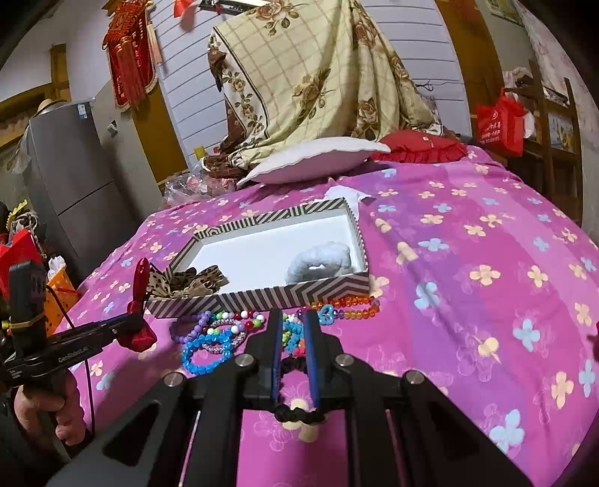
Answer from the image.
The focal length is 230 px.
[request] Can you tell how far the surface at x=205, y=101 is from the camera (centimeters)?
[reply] Its depth is about 108.3cm.
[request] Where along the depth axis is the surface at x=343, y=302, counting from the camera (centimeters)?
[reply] I'd estimate 24.5cm.
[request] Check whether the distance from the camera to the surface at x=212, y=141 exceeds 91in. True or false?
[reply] False.
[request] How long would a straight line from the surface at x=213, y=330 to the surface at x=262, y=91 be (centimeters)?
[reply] That's roughly 113.9cm.
